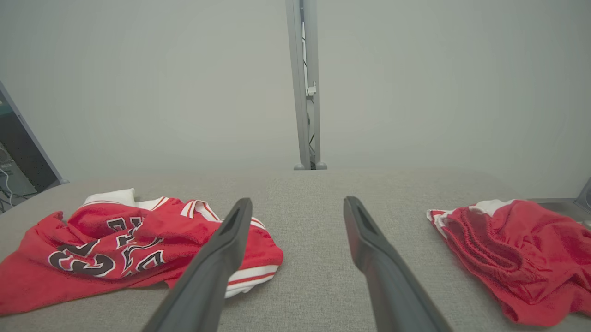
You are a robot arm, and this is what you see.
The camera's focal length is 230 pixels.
Input: the upright post near x=296, y=92 further than 10 inches from cam
True or false?
Output: True.
Input: What distance separates the point at x=529, y=121 from the camera?
Output: 25.4 inches.
Input: Report the depth value at the point at x=250, y=259.
Output: 9.3 inches.
Input: What is the direct line distance between the point at x=135, y=100 and the upright post near x=296, y=92?
Output: 20.1 inches.
Input: i need the depth for the point at x=135, y=100
Output: 28.2 inches.
Input: Find the distance between the point at x=410, y=111 and the camera.
Output: 26.5 inches.
Input: Tell me if the point at x=477, y=161 is beyond 50 inches from the camera. True or false?
Output: False.
Input: what depth is the point at x=244, y=73 at
Output: 26.0 inches.
